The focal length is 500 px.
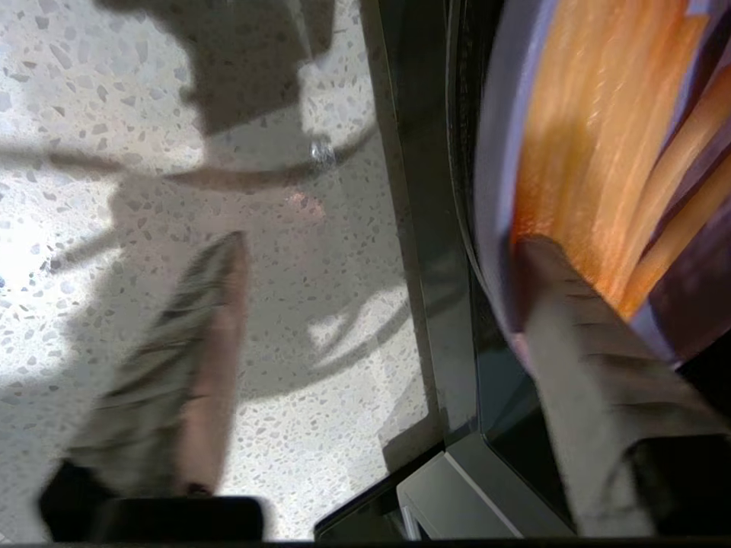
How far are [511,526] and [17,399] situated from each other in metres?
0.199

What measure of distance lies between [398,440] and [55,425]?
181 mm

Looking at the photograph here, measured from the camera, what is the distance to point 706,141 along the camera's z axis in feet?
0.526

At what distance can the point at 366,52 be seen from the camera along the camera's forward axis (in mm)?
176

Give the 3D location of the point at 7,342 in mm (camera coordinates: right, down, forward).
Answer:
(-117, 23, 154)

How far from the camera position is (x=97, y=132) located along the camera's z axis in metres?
0.142

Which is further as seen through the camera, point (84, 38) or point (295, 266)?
point (295, 266)

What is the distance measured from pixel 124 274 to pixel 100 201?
0.027 metres

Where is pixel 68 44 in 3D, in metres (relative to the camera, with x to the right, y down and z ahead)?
(-0.080, -0.062, 0.129)

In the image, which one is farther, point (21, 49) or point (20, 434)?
point (20, 434)

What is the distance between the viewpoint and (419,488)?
249 millimetres

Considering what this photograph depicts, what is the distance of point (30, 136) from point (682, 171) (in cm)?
19.6

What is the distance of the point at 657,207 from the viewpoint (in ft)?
0.538

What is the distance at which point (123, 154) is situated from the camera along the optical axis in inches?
5.84

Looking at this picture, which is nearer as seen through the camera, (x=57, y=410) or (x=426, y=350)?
(x=57, y=410)

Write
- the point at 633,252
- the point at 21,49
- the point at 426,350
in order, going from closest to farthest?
the point at 21,49 < the point at 633,252 < the point at 426,350

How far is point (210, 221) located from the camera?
173mm

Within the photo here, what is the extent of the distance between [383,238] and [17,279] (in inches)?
5.45

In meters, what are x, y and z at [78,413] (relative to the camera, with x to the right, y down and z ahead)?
(-0.110, 0.053, 0.181)

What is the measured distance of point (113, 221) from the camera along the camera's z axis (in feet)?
0.509

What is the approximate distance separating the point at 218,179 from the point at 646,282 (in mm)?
152

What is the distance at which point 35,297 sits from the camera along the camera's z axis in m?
0.153

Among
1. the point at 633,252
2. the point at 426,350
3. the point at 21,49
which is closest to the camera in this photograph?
the point at 21,49
